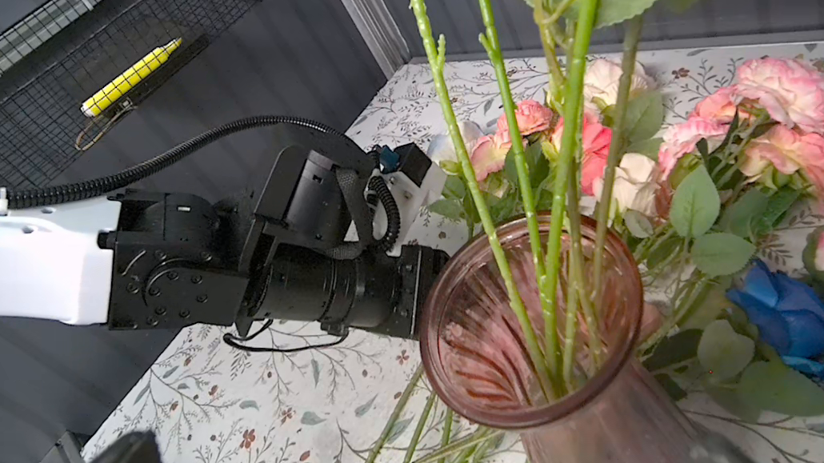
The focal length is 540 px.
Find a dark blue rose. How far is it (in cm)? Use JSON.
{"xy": [790, 313], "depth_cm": 32.7}
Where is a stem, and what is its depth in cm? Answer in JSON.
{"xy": [384, 443], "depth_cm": 47.2}
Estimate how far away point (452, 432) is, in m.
0.447
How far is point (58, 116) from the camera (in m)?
0.663
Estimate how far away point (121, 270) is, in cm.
29.2
